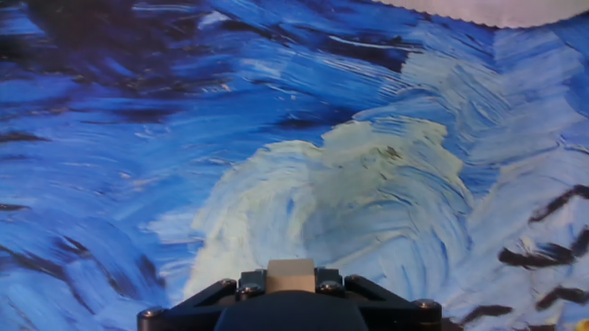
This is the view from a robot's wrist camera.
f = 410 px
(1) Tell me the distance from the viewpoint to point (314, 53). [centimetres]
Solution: 28.7 centimetres.
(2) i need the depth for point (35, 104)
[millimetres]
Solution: 289 millimetres.
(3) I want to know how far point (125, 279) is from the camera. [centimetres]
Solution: 30.8 centimetres.
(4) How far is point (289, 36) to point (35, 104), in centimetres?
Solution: 18.2 centimetres.
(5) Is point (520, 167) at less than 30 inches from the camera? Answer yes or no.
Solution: Yes.
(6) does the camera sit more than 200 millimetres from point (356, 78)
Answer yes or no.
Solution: Yes.
